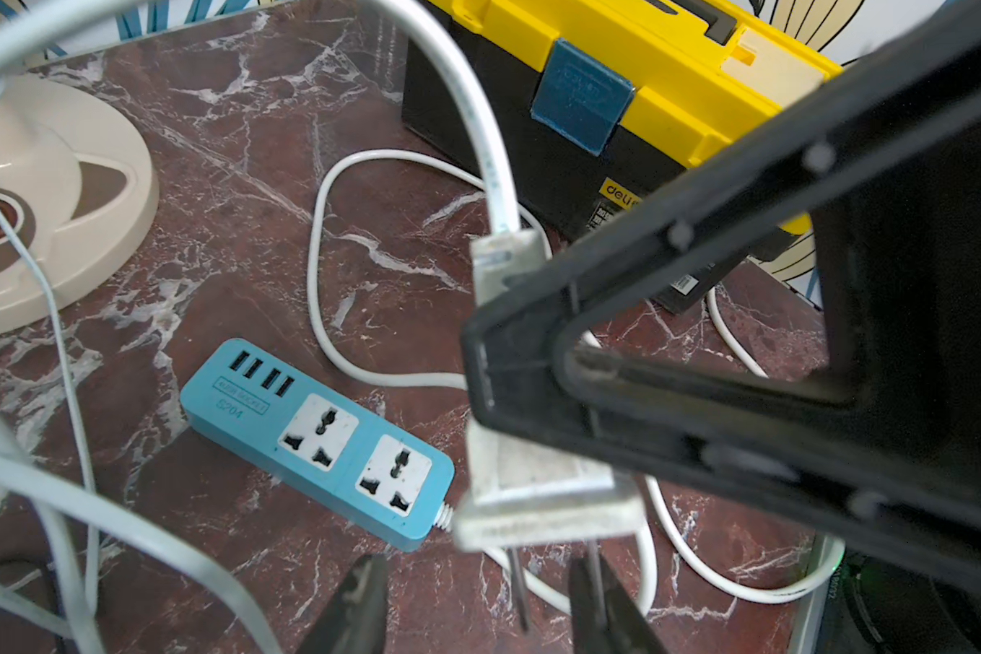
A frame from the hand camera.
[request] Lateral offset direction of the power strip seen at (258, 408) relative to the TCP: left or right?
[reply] It's left for the power strip seen at (258, 408).
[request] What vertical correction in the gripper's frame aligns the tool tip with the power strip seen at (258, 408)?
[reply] Go 9.3 cm down.
